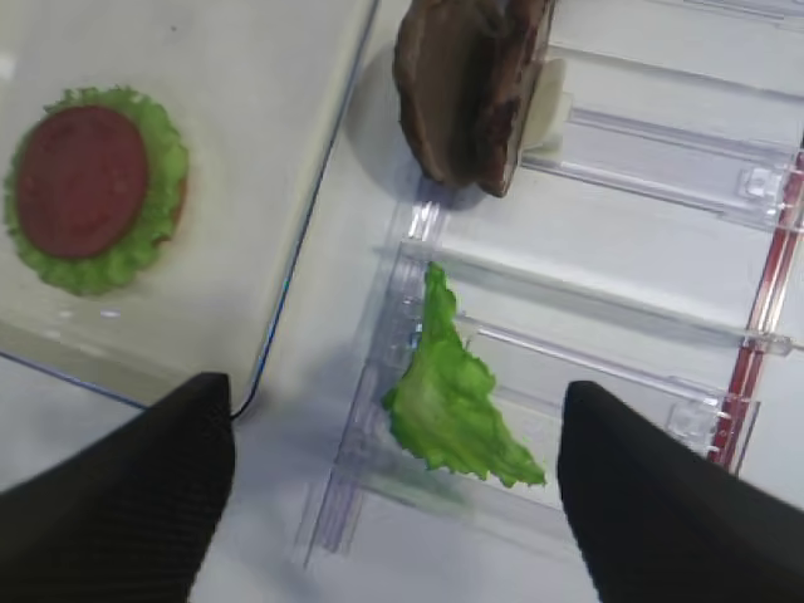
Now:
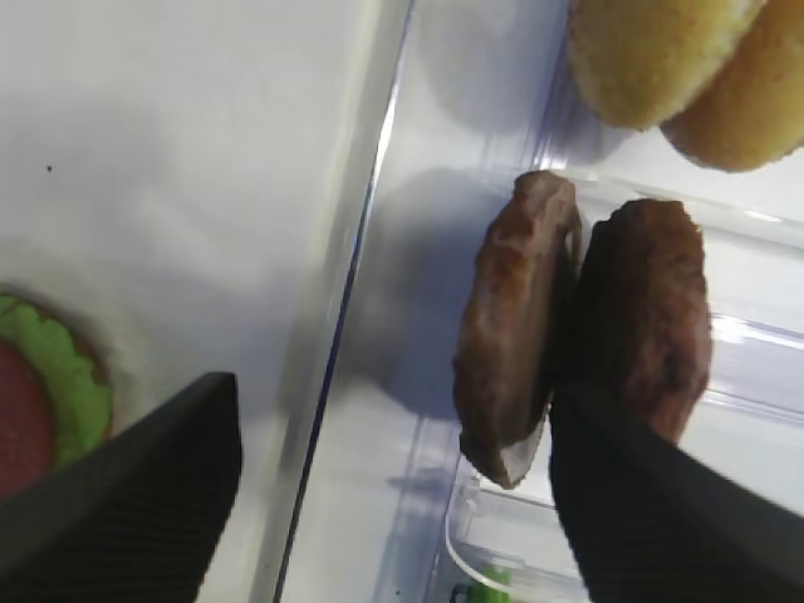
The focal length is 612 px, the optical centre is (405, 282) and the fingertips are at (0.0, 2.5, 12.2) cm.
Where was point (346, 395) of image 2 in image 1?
[344, 174]
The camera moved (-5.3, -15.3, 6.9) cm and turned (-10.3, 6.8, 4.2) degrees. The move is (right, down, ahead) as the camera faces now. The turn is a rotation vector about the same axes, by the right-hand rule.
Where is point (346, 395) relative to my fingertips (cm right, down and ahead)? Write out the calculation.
Match in image 1: (344, 174)
Lens distortion: small
Without the rotation = (344, 174) rotated by (10.3, -6.8, -4.2) degrees = (252, 60)
Disparity in y = 60 − 395 = -335 px
Pixels from centre = 60 − 282 = -222 px
Depth = (focal length × move down − pixels from centre × move ahead) / disparity = (612 × (-15.3) − (-222) × 6.9) / (-335) = (-9363.6 − (-1531.8)) / (-335) = -7831.8 / (-335) = 23.4 cm
Right of the camera = (x − centre x) × depth / focal length = (346 − 405) × 23.4 / 612 = -2.3 cm
Down from the camera = (y − centre y) × depth / focal length = (395 − 282) × 23.4 / 612 = 4.3 cm
From the fingertips = (right, down, depth) − fingertips = (-2.3, 4.3, 23.4) − (0.0, 2.5, 12.2) = (-2.3, 1.8, 11.2) cm
Would the fingertips close on that exact spot? no
